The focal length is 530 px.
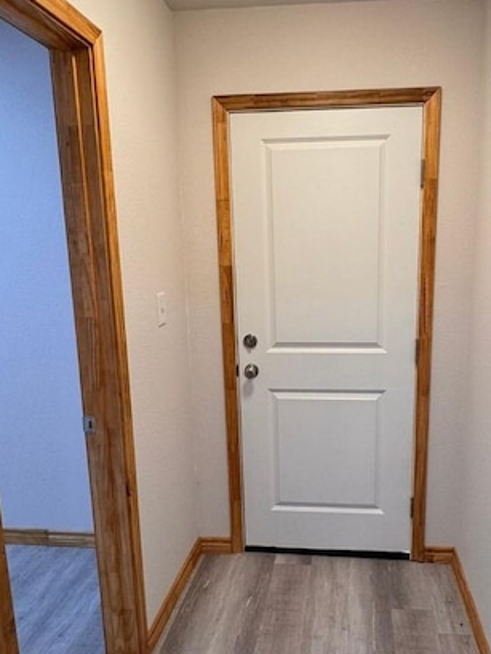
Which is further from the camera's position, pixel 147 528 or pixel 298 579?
pixel 298 579

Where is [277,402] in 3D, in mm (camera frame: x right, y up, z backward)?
(156, -348, -2356)

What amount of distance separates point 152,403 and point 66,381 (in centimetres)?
74

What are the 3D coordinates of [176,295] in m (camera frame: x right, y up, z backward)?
(-0.27, 0.12, -2.23)

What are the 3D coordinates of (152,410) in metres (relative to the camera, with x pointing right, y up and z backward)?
(-0.32, -0.31, -1.96)

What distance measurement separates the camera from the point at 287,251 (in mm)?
2246

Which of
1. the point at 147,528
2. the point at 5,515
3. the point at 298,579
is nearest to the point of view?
the point at 147,528

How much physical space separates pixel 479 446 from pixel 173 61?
1.92 m

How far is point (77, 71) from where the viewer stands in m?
1.57

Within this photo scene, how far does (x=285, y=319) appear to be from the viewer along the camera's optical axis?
229 cm

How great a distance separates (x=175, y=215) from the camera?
2.22 meters

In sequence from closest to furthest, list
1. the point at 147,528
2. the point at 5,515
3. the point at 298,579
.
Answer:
the point at 147,528, the point at 298,579, the point at 5,515

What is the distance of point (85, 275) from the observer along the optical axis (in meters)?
1.65

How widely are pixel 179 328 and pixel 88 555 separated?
1.22m

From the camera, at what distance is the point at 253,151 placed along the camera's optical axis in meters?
2.22

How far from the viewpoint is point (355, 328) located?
2.24 meters

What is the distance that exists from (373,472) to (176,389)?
950 millimetres

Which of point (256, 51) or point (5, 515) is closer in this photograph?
point (256, 51)

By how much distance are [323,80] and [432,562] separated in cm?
211

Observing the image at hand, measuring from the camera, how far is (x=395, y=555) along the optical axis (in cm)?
233

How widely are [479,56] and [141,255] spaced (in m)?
1.48

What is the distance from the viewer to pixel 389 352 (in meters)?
2.22

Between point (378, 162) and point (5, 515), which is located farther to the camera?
point (5, 515)
